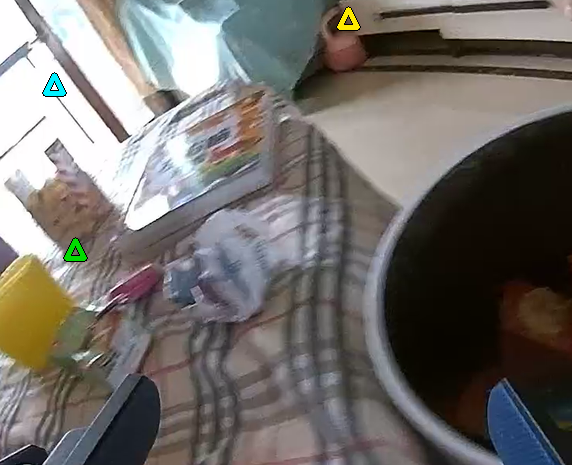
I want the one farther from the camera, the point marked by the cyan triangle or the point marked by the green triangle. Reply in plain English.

Ranking the point marked by the cyan triangle and the point marked by the green triangle by depth, the farther comes out as the point marked by the cyan triangle.

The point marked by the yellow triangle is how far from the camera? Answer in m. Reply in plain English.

The camera sees the point marked by the yellow triangle at a depth of 1.80 metres.

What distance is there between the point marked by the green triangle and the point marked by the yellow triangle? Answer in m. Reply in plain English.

The straight-line distance between the point marked by the green triangle and the point marked by the yellow triangle is 1.61 metres.

